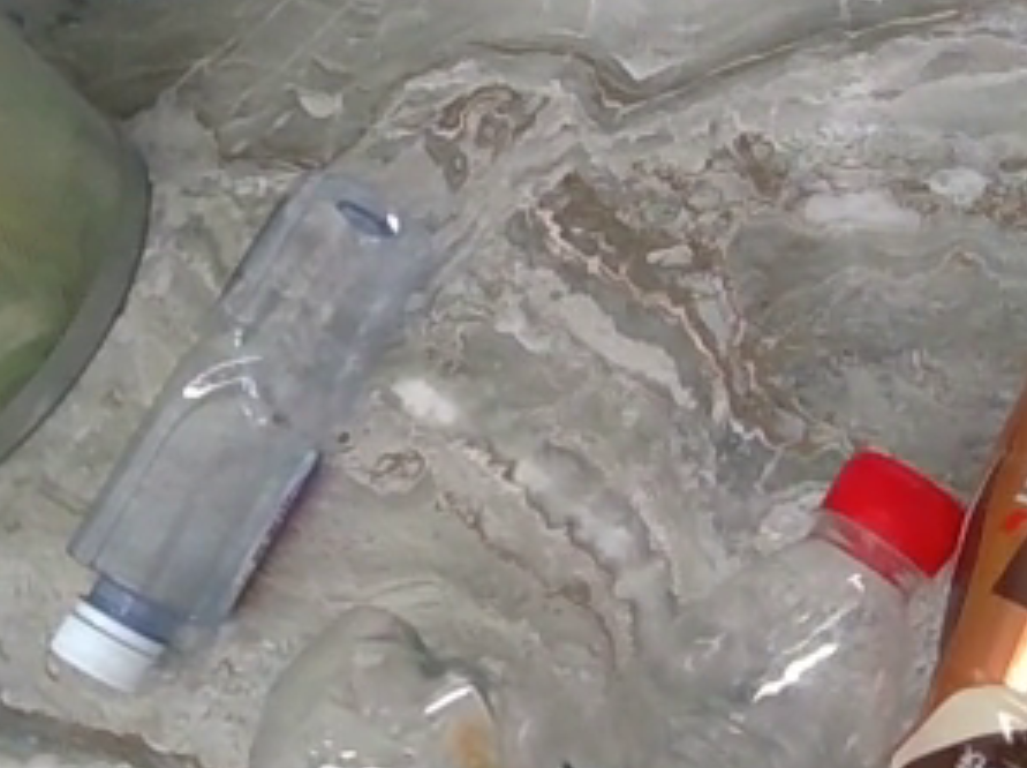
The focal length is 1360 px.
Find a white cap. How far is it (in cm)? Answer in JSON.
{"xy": [108, 652], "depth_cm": 42.2}
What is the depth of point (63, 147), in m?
0.571
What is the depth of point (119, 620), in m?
0.425
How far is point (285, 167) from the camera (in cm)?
57.4
